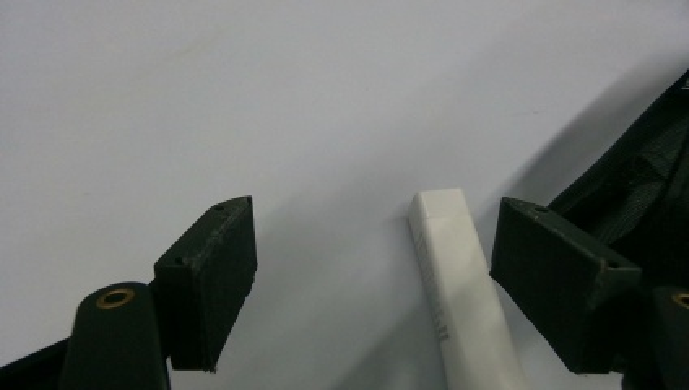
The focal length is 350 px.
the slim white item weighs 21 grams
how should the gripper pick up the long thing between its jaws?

gently, by its sides

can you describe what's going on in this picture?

two black gripper jaws are open over a plain, pale surface. a slim white stick-like item with some printing on it lies between them, close to the right jaw. something made of dark fabric is partly in view at the right edge.

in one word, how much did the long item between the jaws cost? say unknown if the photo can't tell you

unknown

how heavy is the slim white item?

21 grams

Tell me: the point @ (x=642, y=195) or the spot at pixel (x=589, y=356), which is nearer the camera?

spot at pixel (x=589, y=356)

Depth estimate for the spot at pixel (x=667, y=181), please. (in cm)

9.7

